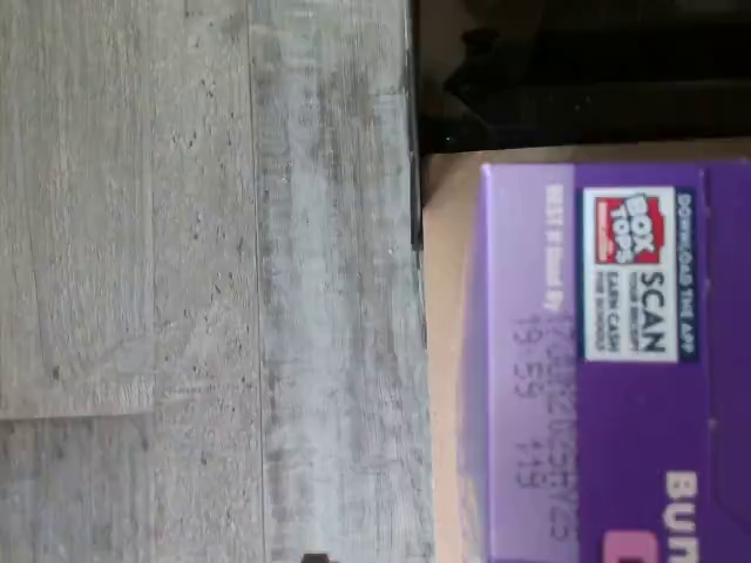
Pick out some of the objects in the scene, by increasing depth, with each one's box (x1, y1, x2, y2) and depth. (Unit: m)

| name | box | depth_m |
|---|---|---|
| purple cardboard box | [462, 161, 751, 563] | 0.100 |
| glossy black object | [418, 0, 751, 155] | 0.258 |
| brown cardboard sheet | [424, 140, 751, 563] | 0.308 |

